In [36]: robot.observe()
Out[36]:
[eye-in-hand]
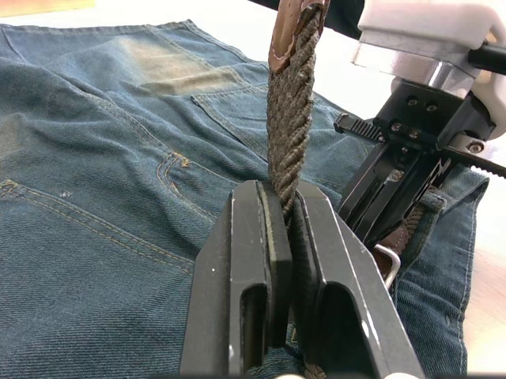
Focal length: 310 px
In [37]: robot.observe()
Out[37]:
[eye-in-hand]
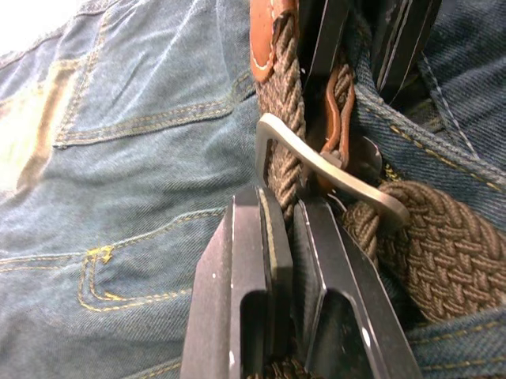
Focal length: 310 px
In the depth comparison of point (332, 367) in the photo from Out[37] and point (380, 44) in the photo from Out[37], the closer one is point (332, 367) in the photo from Out[37].
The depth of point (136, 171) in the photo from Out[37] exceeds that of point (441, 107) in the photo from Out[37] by 0.072 m.
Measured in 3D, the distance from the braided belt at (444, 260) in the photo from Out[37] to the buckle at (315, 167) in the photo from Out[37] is 0.035 m.
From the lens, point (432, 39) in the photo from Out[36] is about 0.112 m away.
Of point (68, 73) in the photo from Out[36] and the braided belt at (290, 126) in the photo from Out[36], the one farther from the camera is point (68, 73) in the photo from Out[36].
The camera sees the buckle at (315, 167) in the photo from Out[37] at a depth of 0.075 m.
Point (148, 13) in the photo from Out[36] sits 0.538 m from the camera.
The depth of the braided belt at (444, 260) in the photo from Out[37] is 0.069 m.
